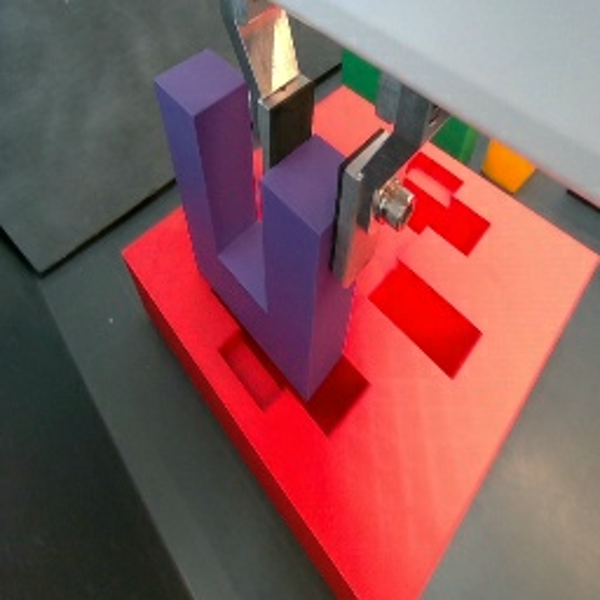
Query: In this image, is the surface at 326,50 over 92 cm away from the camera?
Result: no
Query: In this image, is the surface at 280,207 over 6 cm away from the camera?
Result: yes
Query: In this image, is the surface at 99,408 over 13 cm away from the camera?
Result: yes
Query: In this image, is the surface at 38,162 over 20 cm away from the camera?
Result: yes
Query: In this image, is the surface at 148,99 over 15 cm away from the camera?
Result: yes
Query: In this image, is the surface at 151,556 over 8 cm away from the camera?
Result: yes
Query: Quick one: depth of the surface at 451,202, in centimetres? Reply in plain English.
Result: The distance from the camera to the surface at 451,202 comes out to 27.5 cm.
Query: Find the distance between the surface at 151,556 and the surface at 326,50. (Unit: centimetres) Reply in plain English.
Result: The Euclidean distance from the surface at 151,556 to the surface at 326,50 measures 43.8 cm.
